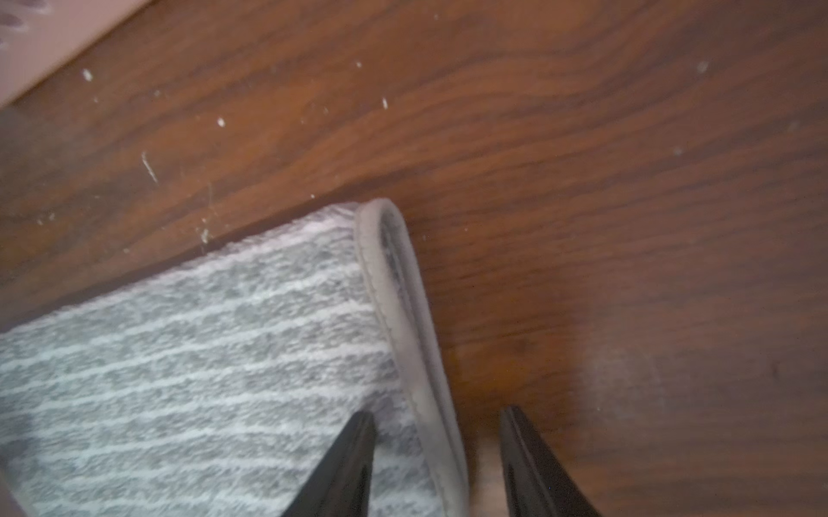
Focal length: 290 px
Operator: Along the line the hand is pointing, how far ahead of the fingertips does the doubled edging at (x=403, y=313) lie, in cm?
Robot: 0.9 centimeters
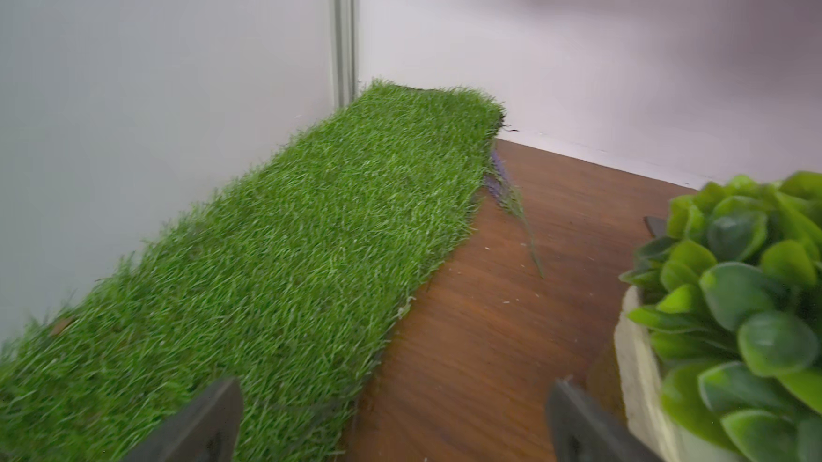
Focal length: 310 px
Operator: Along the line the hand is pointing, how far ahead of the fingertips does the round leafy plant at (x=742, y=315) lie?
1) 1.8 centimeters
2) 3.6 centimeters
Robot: 1
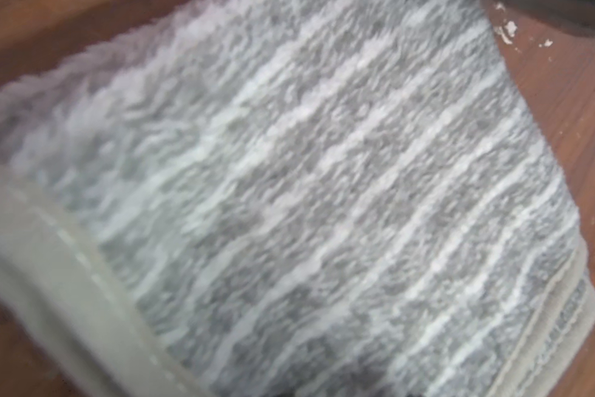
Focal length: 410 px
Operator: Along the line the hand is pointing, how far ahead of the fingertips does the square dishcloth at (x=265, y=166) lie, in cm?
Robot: 1.7 centimeters
